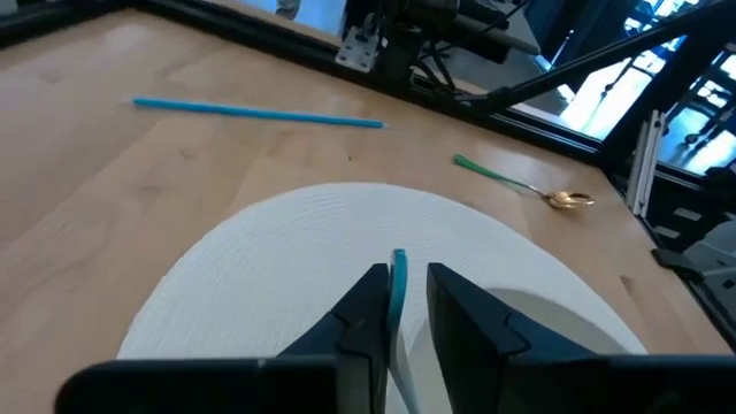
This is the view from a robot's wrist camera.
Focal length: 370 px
Input: Quick one: lateral offset from the jaws to the green handle? Measure in inches.
Output: 3.8 to the right
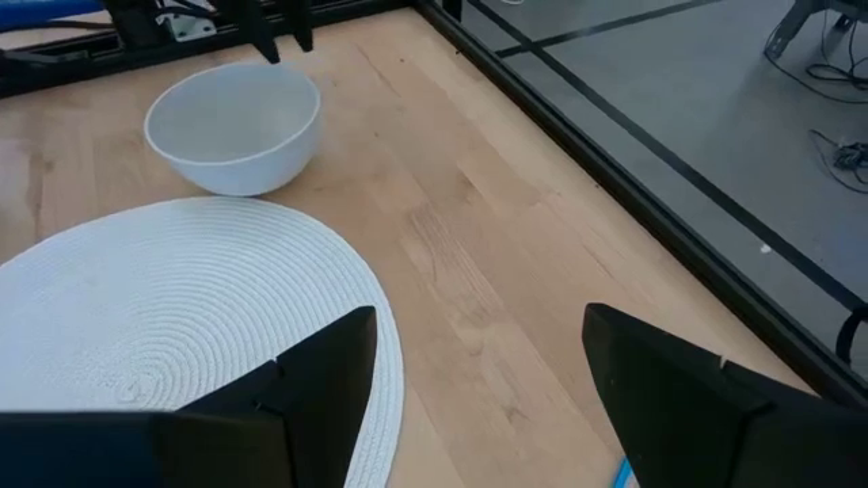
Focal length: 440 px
Input: Quick one: lateral offset from the jaws to the white bowl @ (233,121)? Measure in inches.
Output: 8.5 to the left
